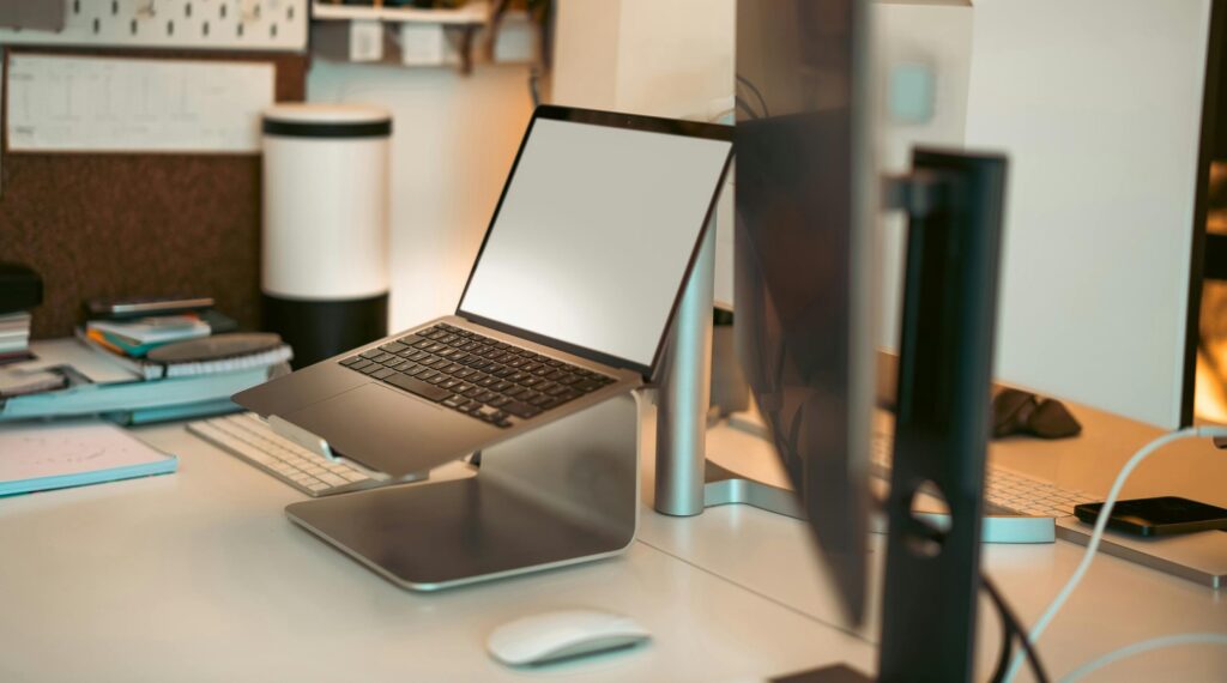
Which one is more in the foreground, the white cylindrical container or the white wireless keyboard at (x=1003, y=488)? white wireless keyboard
What's the range from the camera to the silver laptop stand at (x=555, y=481)? [meters] Just the number. 1.52
What's the camera's distance to the white computer mouse? [meters] Just the number. 1.29
For this image, determine the depth of point (x=545, y=128). [meters] Just the number. 1.60
I'm trying to figure out if the laptop or point (x=98, y=204) is closer to the camera. Which? laptop
